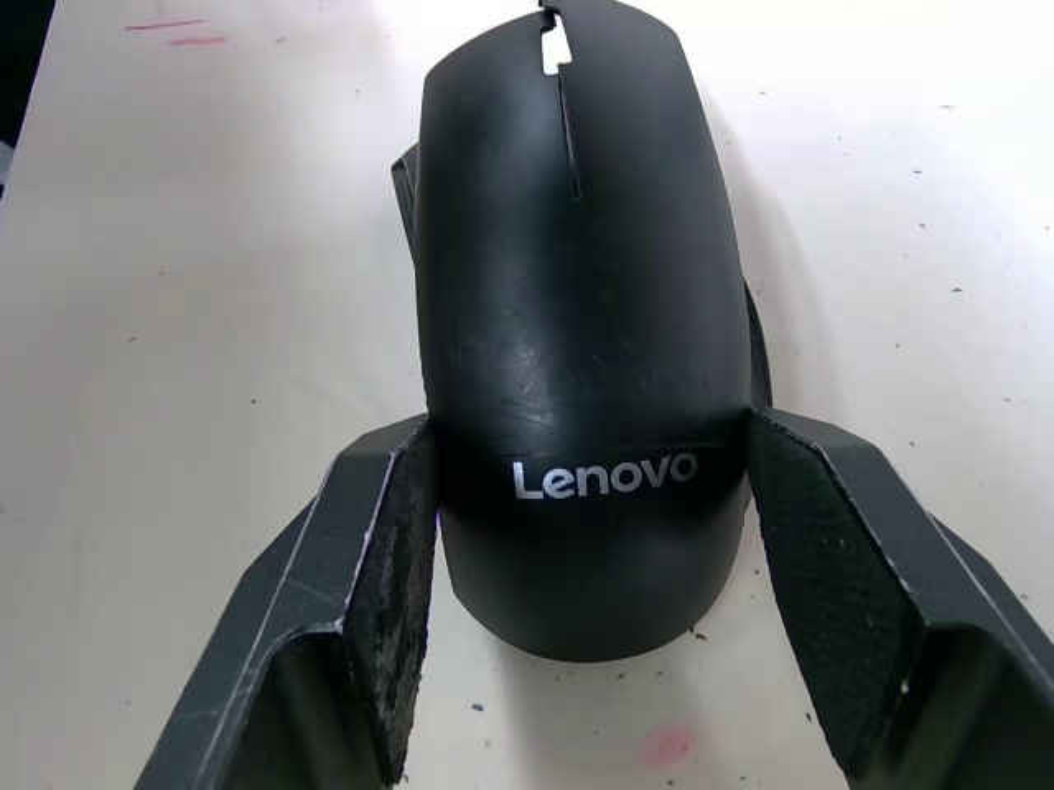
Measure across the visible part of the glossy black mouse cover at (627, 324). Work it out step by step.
True size ~ 5.4 cm
Opposite edges: (421, 350), (746, 310)
Size in the image = sqrt((746 - 421)**2 + (350 - 310)**2) = 327 px
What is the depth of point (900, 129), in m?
0.159
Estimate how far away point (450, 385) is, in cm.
9.7
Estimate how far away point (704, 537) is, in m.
0.091
